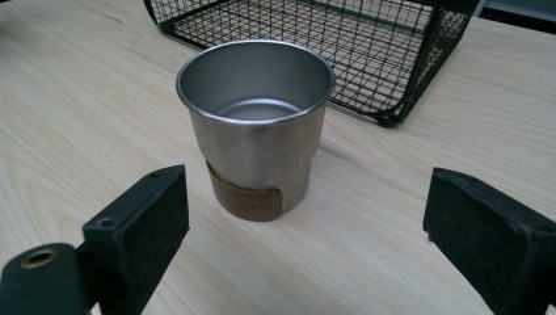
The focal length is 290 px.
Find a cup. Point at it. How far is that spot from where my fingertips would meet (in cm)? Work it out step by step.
Where the fingertips would meet: at (300, 174), depth ≈ 11.2 cm
Cup: at (256, 124), depth ≈ 11.8 cm
Ahead = object depth - fingertip depth = 11.8 - 11.2 = 0.6 cm
Right of the fingertips ≈ -1.8 cm
Down from the fingertips ≈ -2.0 cm
Distance = sqrt(ahead^2 + right^2 + down^2) = sqrt(0.6^2 + (-1.8)^2 + (-2.0)^2) = 2.8 cm
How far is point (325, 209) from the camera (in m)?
0.188
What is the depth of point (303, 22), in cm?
38.9
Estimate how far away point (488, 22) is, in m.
0.397
